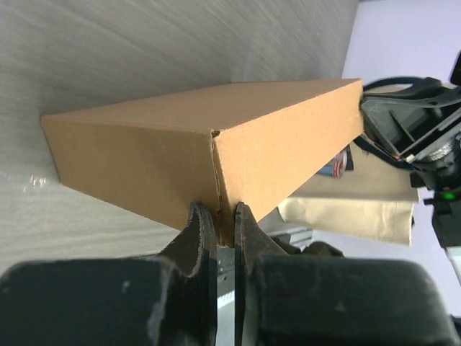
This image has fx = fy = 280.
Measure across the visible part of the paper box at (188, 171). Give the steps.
Physical span: about 24.1 cm
Endpoints: (78, 190), (346, 144)
Span in the image = sqrt((346 - 78)^2 + (190 - 144)^2) = 272 px
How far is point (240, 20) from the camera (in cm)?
40.0
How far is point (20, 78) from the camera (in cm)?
20.8
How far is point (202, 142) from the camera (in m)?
0.12
